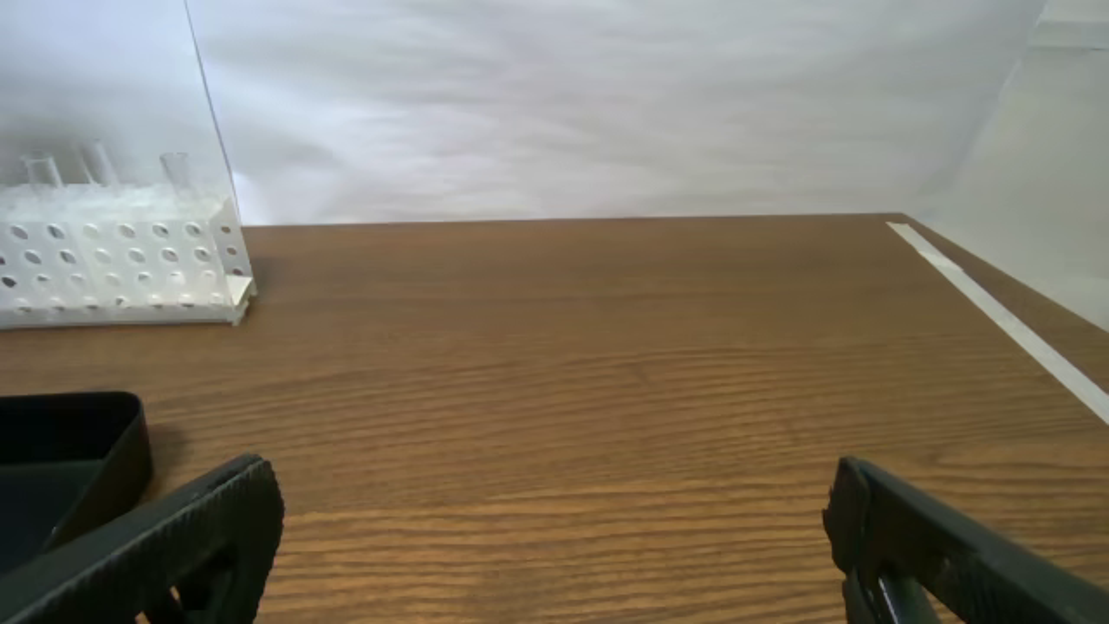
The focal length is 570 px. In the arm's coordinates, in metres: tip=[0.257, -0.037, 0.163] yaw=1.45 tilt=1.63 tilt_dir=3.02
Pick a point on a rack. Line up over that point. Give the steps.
Rack: at (115, 255)
Where the gripper would land: below the picture
Error right in the picture ≈ -0.328 m
Error up in the picture ≈ 0.277 m
Picture right, in the arm's axes = (cos(yaw), sin(yaw)) = (cos(1.45), sin(1.45)) = (0.121, 0.993)
Picture up, in the arm's axes = (-sin(yaw), cos(yaw)) = (-0.993, 0.121)
Move = error right × picture right + error up × picture up = -0.328 × (0.121, 0.993) + 0.277 × (-0.993, 0.121) = (-0.315, -0.292) m
Target = tip + move = (0.257, -0.037) + (-0.315, -0.292) = (-0.058, -0.329) m
Length of the move = √((-0.315)² + (-0.292)²) = 0.430 m
Lined up already (within 0.02 m)? 0.430 ≥ 0.02, so no
